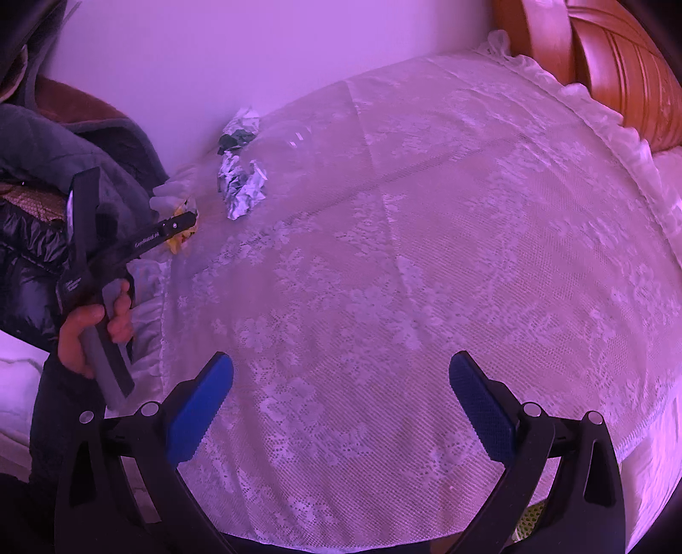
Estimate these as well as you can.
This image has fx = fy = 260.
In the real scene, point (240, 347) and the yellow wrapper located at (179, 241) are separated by fifteen centimetres, point to point.
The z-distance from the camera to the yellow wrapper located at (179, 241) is twenty-six centimetres.
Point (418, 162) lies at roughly twenty-three centimetres from the camera.
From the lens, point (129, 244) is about sixteen centimetres away.
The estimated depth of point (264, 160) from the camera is thirty-two centimetres.
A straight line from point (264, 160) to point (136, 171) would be thirty-two centimetres long.
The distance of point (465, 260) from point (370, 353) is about ten centimetres.
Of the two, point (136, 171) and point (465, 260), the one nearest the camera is point (465, 260).
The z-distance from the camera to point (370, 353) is eighteen centimetres.
